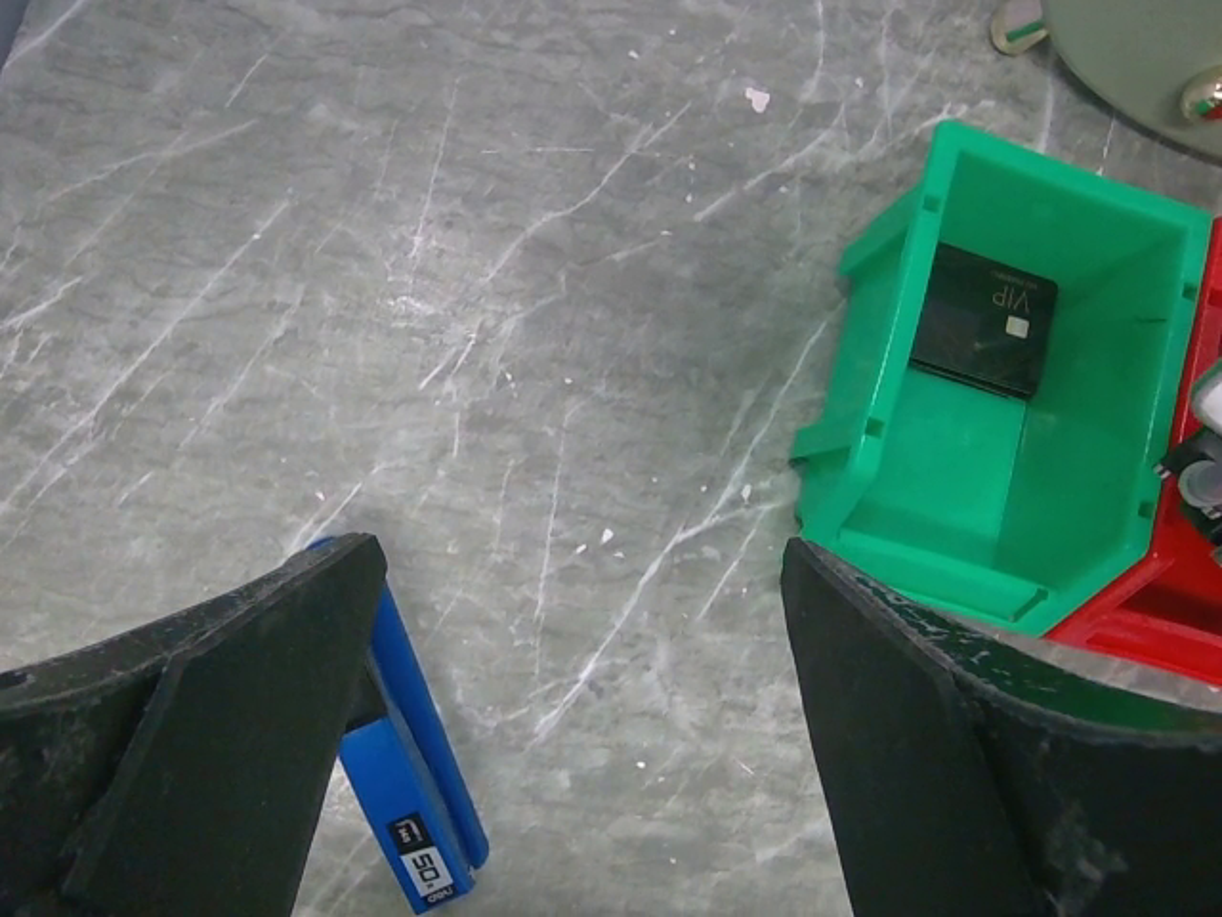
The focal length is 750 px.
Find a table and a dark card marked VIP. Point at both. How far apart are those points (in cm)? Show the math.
Table: at (573, 574), depth ~ 33.4 cm
Dark card marked VIP: at (986, 319), depth ~ 35.2 cm
Gap across the image ~ 22.7 cm
Depth gap = 35.2 - 33.4 = 1.8 cm
Straight-line distance = sqrt(gap across the image**2 + depth gap**2) = sqrt(22.7**2 + 1.8**2) = 22.8 cm
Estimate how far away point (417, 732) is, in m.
0.31
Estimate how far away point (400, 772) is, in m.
0.28
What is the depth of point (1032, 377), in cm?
35.3
